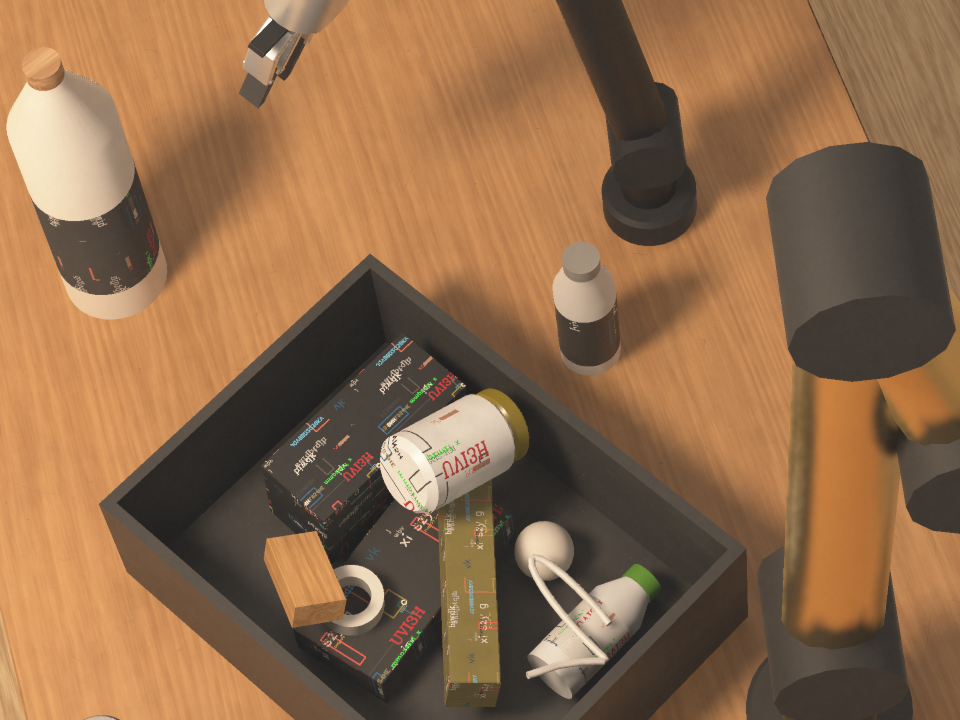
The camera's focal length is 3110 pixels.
How far back from the lens is the spot at (x=723, y=623)? Give it in m. Leave out the unit. 2.40
In three-dimensional space, how far apart are the jar near (x=453, y=450) and the box near (x=469, y=600)? Give it in m. Leave out the unit. 0.12
Estimate the camera's range to the bottle near (x=85, y=189). Give it in m. Leave out the unit. 2.46
If I drew a straight line from the bottle near (x=85, y=189) to the spot at (x=877, y=643), how long would it be? Give it in m. Leave out the unit. 0.73
Please give distance of the spot at (x=723, y=623) from the spot at (x=569, y=306). Give it in m. Leave out the unit. 0.28
